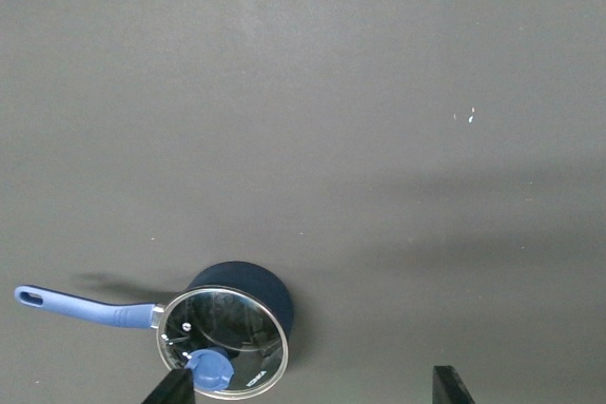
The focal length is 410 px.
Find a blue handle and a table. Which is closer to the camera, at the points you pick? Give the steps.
Blue handle: at (84, 305), depth ~ 53.1 cm
Table: at (312, 389), depth ~ 65.1 cm
Depths: 53.1 < 65.1
Answer: blue handle
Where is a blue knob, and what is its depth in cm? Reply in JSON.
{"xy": [212, 369], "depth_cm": 52.3}
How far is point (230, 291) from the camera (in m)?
0.509
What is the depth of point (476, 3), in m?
0.430
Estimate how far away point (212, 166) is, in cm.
52.2
